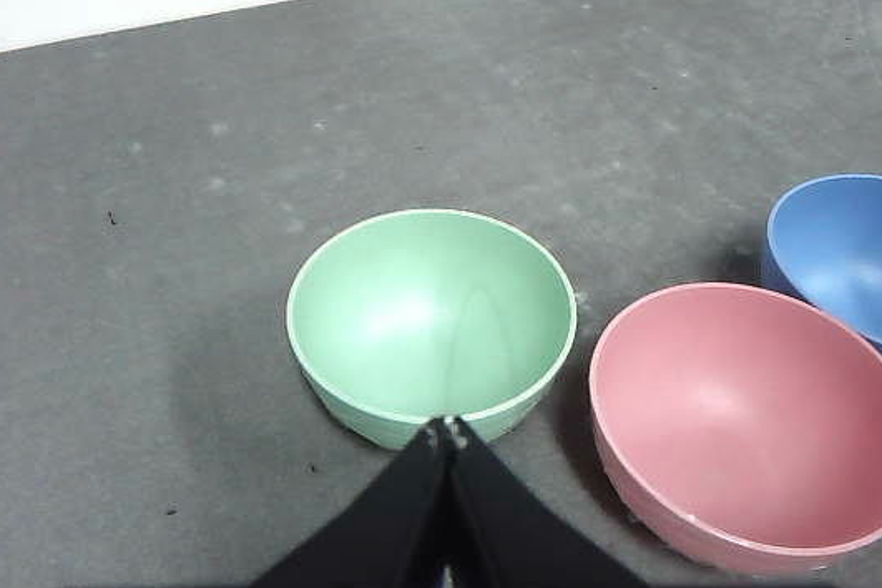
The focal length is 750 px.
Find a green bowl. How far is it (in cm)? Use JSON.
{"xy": [427, 313], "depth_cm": 46.6}
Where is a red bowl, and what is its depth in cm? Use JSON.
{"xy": [759, 437], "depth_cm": 41.6}
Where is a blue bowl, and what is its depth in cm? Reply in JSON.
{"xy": [867, 248], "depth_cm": 49.5}
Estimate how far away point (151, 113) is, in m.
0.644
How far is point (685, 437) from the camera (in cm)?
42.2
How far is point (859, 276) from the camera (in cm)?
49.6
